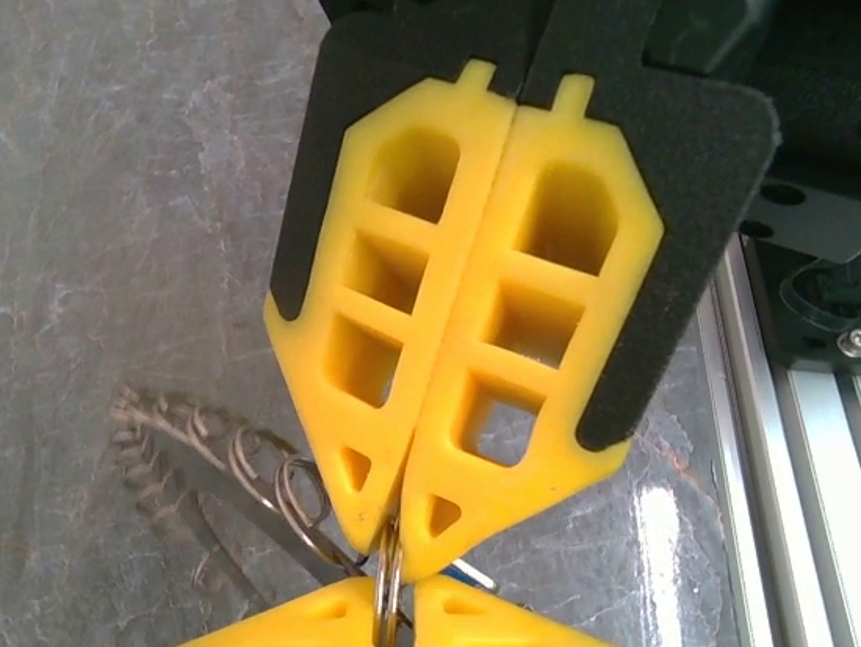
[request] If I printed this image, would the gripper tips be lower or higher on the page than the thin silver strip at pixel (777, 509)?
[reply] Lower.
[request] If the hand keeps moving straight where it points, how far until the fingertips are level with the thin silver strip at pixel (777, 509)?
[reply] 0.143 m.
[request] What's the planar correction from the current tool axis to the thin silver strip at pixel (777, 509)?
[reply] 0.164 m right, then 0.092 m down.
